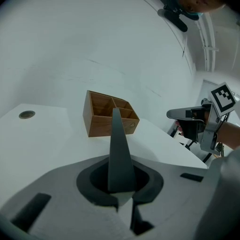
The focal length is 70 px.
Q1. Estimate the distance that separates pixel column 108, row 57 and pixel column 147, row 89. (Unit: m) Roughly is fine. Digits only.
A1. 0.53

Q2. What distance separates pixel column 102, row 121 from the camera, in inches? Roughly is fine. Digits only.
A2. 8

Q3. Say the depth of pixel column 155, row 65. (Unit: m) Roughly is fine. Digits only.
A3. 0.65

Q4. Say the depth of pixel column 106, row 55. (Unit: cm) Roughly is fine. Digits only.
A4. 41

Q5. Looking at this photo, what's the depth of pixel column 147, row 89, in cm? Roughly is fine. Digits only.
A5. 76

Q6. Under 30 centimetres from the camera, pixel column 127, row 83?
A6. No

